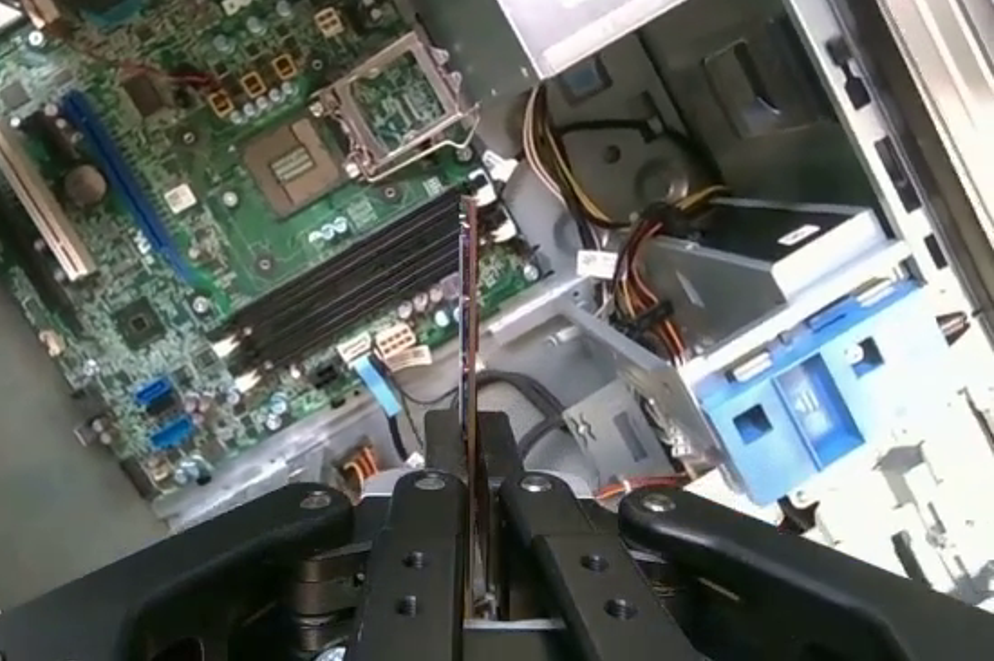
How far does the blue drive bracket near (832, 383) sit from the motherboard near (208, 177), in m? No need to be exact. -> I get 0.29 m.
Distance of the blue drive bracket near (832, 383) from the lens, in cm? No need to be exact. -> Roughly 23 cm from the viewpoint.
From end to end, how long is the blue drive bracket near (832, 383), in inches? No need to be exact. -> It's 3 in long.
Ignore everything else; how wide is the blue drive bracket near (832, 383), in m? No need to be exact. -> Around 0.04 m across.
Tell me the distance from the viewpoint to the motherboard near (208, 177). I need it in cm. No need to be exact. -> Depth: 36 cm.
